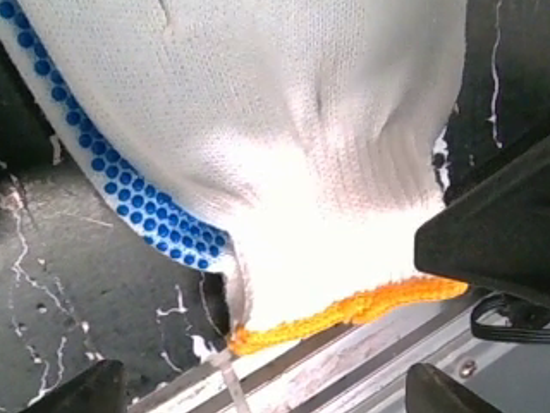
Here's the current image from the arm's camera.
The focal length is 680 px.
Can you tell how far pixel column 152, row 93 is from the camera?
17.3 centimeters
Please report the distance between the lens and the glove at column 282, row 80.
19.2 centimeters
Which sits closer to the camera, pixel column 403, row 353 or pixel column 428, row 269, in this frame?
pixel column 428, row 269
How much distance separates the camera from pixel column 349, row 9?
19.2 centimeters
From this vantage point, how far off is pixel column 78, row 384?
12.2 centimeters
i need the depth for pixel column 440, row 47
21.4 centimeters
